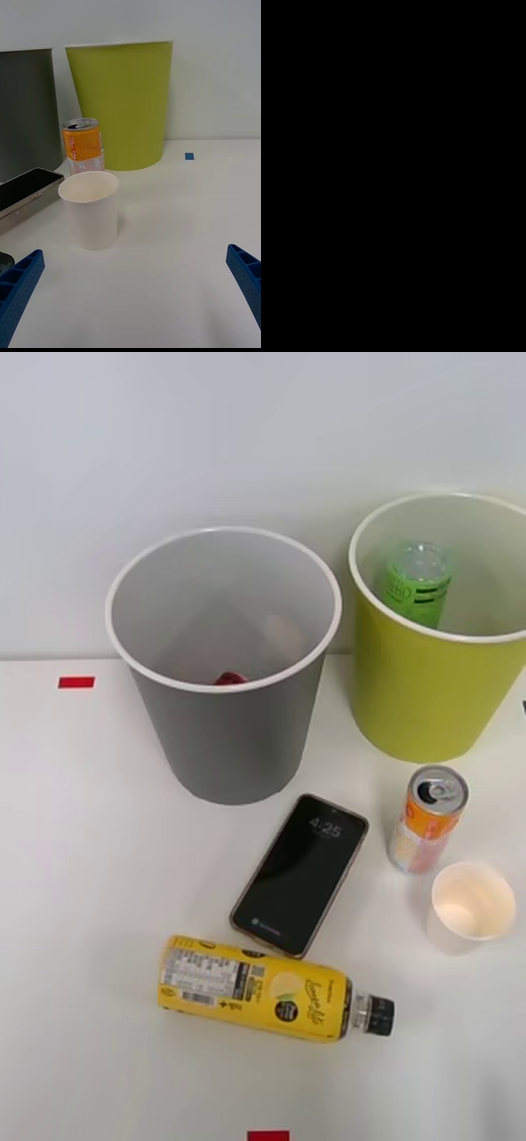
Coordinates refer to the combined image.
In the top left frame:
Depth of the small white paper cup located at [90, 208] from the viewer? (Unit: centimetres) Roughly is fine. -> 27cm
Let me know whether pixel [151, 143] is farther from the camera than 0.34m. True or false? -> True
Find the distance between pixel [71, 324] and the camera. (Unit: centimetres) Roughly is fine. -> 23cm
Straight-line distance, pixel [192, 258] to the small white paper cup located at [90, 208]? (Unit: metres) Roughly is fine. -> 0.13m
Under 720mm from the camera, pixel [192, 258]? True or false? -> True
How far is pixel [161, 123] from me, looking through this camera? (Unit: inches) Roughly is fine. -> 20in
